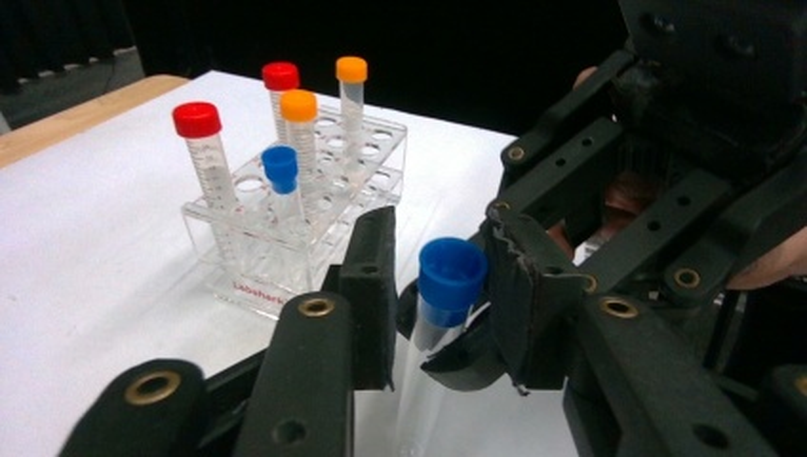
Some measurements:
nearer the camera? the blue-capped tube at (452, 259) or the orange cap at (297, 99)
the blue-capped tube
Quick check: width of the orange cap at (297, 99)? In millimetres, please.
20 millimetres
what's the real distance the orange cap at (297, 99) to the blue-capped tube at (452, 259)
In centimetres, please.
17 centimetres
